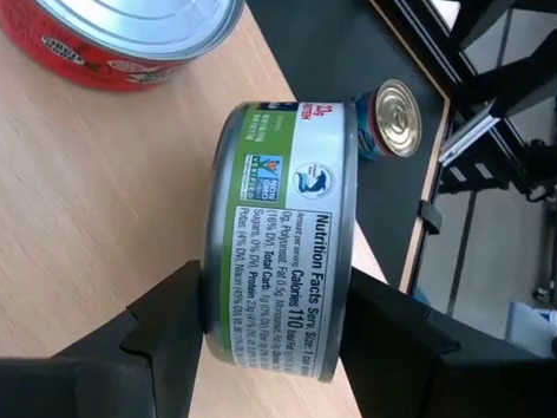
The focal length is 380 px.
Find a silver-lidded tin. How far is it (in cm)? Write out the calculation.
Position in the image: (390, 118)
Edges: (386, 82), (391, 155)
Size in the image = sqrt((391 - 386)^2 + (155 - 82)^2) = 73 px
True size: about 8.1 cm
Depth = focal length * true size / size in the image = 380 * 8.1 / 73 = 42.2 cm
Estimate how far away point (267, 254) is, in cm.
8.3
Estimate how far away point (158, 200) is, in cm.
14.7
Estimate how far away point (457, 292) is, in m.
2.145
